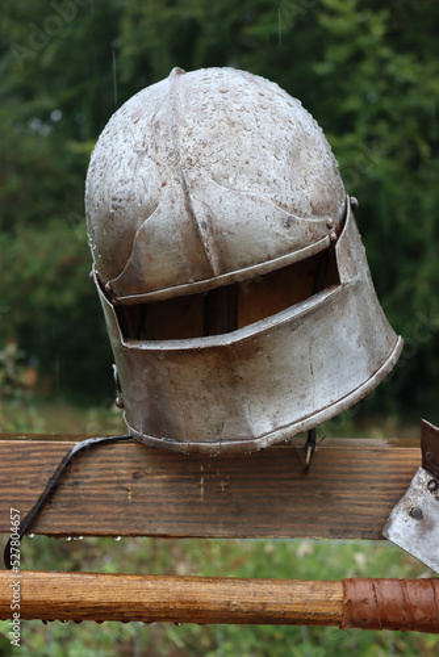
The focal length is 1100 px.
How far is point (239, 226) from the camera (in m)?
0.843
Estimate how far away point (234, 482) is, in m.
0.900
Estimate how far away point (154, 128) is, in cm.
87.1
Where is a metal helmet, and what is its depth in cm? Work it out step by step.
Location: (230, 266)
Edge pixels: (183, 71), (270, 442)
Size in pixels = √((270 − 183)² + (442 − 71)²) = 381 px
True size ≈ 30.0 cm
Distance = focal length × true size / size in pixels = 1100 × 30.0 / 381 = 86.6 cm
